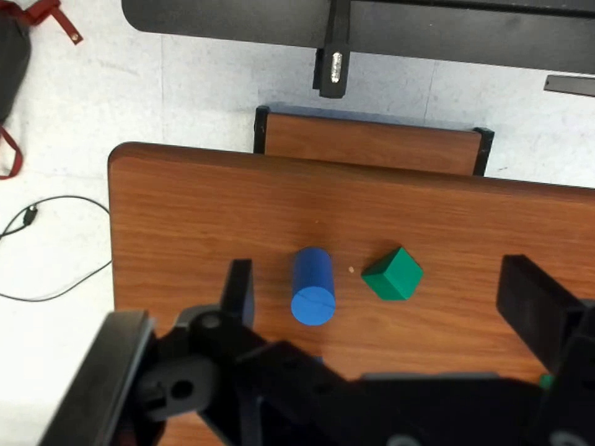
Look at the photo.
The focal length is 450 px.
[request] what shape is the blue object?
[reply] it's a cylinder.
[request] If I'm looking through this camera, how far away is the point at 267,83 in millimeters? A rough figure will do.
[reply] roughly 1027 millimetres
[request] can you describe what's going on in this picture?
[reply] a gripper is held over a wooden table with a few colored blocks on it. the floor around the table is pale, with a thin black cable lying on the left. there's also something dark with red straps in the top left corner.
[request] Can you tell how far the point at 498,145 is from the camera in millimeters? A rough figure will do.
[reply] roughly 1034 millimetres
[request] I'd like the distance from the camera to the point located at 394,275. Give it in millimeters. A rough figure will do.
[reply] roughly 334 millimetres
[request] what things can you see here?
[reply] blocks, a wooden table, a cable, a gripper
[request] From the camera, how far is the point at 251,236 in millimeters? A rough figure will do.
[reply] roughly 349 millimetres
